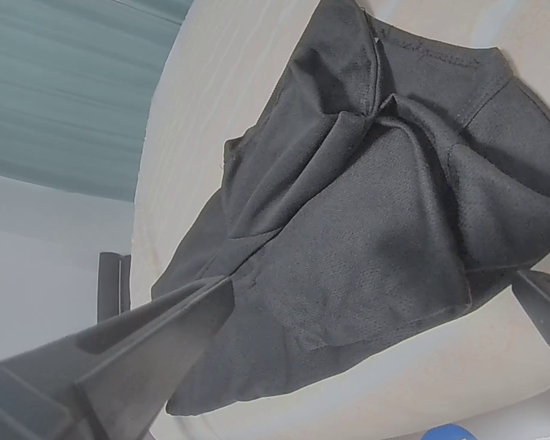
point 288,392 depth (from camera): 22 centimetres
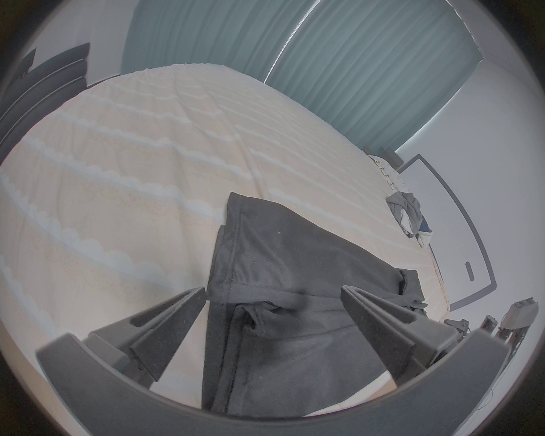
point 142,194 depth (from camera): 11 centimetres
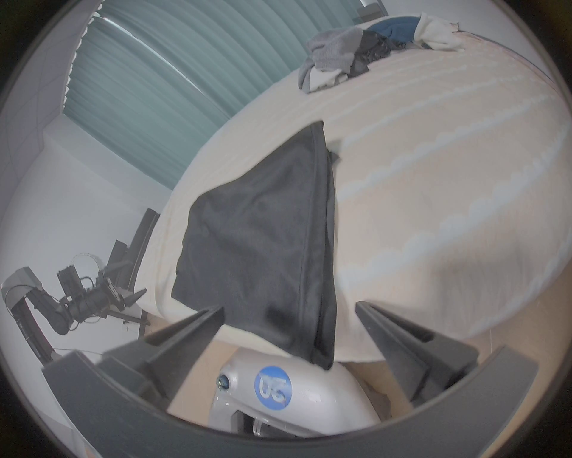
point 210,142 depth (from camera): 109 centimetres
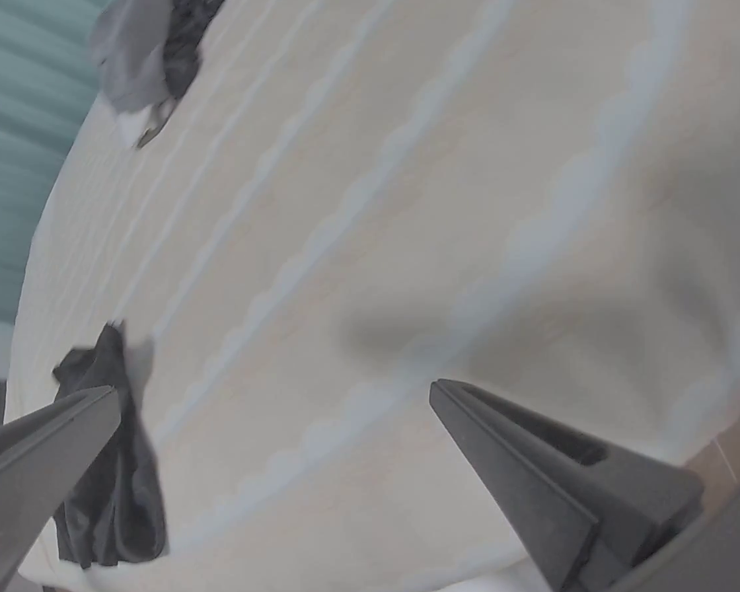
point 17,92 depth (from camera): 80 centimetres
